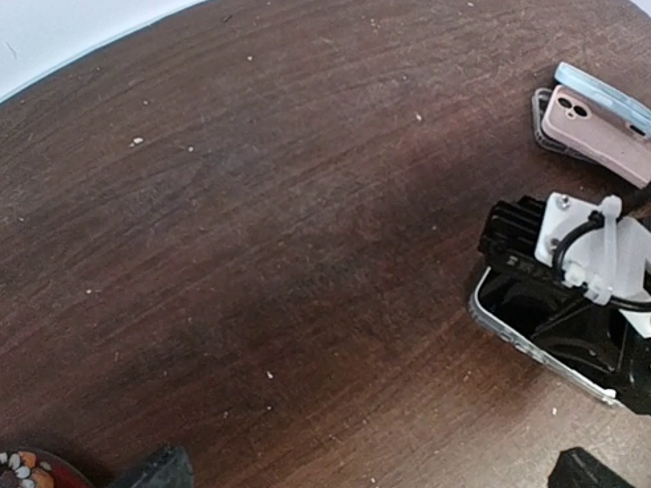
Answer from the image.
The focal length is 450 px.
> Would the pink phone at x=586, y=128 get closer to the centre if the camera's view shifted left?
no
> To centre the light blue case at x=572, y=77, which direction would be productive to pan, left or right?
right
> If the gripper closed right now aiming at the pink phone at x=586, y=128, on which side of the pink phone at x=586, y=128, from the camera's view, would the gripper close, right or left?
left
